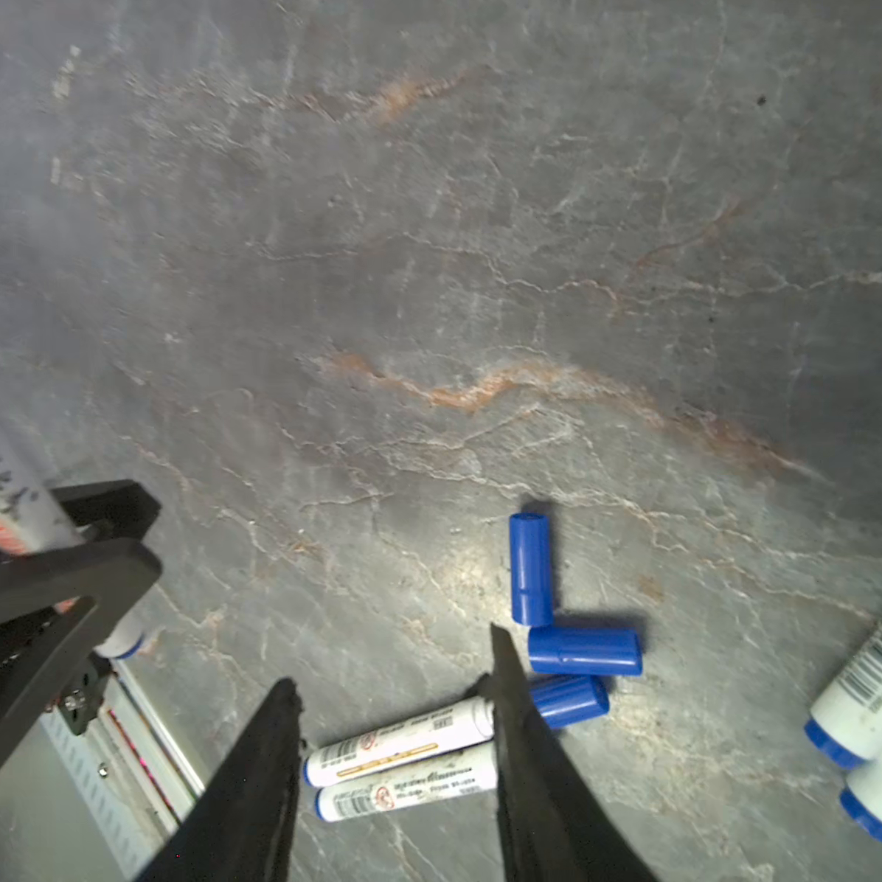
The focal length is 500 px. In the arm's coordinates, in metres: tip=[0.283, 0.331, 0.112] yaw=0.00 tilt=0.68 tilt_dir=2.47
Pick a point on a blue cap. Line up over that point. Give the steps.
Blue cap: at (531, 560)
Going straight down, the gripper lands at: (527, 567)
Offset right in the image ≈ 0.001 m
Offset up in the image ≈ 0.002 m
Image right, in the arm's axes = (cos(yaw), sin(yaw)) = (cos(0.00), sin(0.00)) = (1.000, 0.000)
Image up, in the arm's axes = (-sin(yaw), cos(yaw)) = (0.000, 1.000)
Move = offset right × image right + offset up × image up = 0.001 × (1.000, 0.000) + 0.002 × (0.000, 1.000) = (0.001, 0.002) m
New position = tip + move = (0.283, 0.331) + (0.001, 0.002) = (0.284, 0.333) m
Length of the move = √(0.001² + 0.002²) = 0.002 m
Already lined up (within 0.02 m)? 0.002 < 0.02, so yes
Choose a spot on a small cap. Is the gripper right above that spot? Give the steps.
Small cap: at (875, 828)
Going straight down, the gripper lands at: (527, 567)
Offset right in the image ≈ 0.089 m
Offset up in the image ≈ -0.048 m
Image right, in the arm's axes = (cos(yaw), sin(yaw)) = (cos(0.00), sin(0.00)) = (1.000, 0.000)
Image up, in the arm's axes = (-sin(yaw), cos(yaw)) = (0.000, 1.000)
Move = offset right × image right + offset up × image up = 0.089 × (1.000, 0.000) + (-0.048) × (0.000, 1.000) = (0.089, -0.048) m
New position = tip + move = (0.283, 0.331) + (0.089, -0.048) = (0.372, 0.283) m
Length of the move = √(0.089² + (-0.048)²) = 0.101 m
Lined up (within 0.02 m)? 0.101 ≥ 0.02, so no
